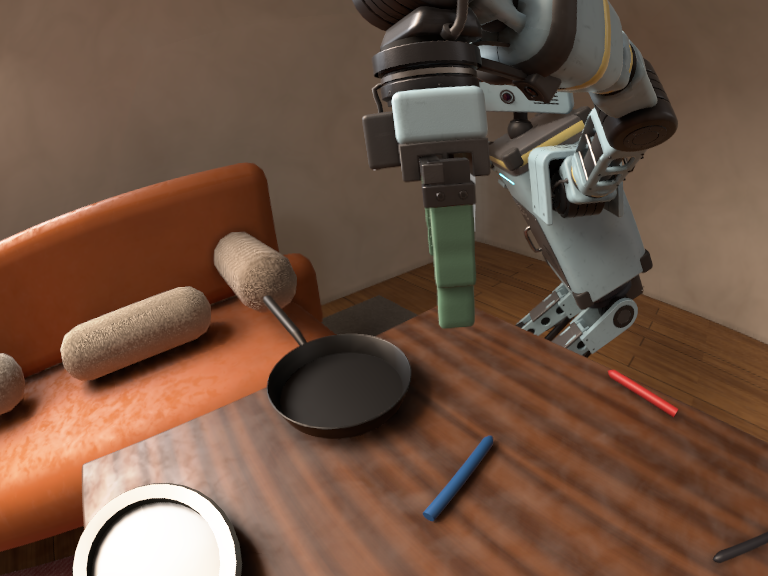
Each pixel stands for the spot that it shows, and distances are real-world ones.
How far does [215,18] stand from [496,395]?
7.359ft

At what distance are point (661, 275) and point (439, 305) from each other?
2853mm

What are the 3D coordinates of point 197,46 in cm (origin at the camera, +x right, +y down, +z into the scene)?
(-104.0, -134.7, 143.4)

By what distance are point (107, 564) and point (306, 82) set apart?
2.35 m

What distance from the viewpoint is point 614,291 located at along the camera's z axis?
844 mm

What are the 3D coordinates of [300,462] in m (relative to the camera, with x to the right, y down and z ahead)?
(-0.112, 0.235, 0.423)

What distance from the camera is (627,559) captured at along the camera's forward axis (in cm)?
23.4

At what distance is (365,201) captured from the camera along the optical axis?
2.50m

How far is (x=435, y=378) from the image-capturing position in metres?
0.56

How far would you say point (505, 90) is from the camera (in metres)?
0.70

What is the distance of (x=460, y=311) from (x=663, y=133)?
1.130ft

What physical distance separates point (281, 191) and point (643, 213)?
8.540ft

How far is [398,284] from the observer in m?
2.77

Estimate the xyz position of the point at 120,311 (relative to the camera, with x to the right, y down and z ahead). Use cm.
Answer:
(-94.2, 8.4, 100.6)

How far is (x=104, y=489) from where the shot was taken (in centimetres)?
34.0

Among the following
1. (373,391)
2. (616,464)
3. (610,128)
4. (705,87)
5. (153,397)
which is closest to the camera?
(610,128)

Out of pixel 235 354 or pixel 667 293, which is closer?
pixel 235 354

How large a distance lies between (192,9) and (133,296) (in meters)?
1.60

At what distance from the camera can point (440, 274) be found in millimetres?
182

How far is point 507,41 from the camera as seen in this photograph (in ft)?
0.63

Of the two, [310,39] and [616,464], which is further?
[310,39]

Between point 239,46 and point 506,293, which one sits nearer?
point 239,46

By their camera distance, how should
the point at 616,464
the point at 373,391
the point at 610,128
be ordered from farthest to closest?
the point at 373,391 → the point at 616,464 → the point at 610,128
